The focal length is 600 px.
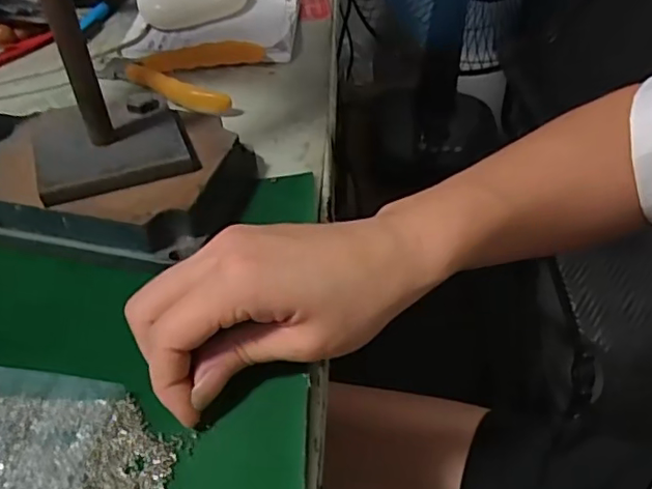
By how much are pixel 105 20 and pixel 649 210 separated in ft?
1.60

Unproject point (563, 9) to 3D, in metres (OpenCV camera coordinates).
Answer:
(0.297, -0.293, 0.749)

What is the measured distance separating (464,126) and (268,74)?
0.61 m

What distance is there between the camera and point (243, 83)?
475mm

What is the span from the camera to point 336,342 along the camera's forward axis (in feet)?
0.82

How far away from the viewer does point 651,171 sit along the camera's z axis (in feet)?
1.05

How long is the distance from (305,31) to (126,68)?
158 mm

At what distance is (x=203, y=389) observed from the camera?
0.830ft

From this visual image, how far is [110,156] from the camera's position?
1.106 ft

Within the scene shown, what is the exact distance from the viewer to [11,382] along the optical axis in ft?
0.87

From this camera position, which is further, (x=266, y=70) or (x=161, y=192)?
(x=266, y=70)

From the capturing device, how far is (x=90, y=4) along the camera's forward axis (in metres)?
0.57

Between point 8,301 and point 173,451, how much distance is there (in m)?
0.14

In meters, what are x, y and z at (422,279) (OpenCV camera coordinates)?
(0.043, 0.015, 0.265)

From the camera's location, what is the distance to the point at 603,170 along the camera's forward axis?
0.33m

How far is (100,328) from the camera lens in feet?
0.99

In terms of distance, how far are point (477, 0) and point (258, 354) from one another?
58.0 centimetres

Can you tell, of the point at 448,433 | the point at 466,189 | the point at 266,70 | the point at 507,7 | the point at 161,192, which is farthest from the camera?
the point at 507,7

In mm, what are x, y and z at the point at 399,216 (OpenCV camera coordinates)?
(34, -13, 278)

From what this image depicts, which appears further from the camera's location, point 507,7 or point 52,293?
point 507,7

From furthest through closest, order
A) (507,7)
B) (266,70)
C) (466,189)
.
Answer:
(507,7), (266,70), (466,189)

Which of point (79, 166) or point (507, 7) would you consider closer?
point (79, 166)

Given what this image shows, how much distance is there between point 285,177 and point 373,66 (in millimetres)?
931
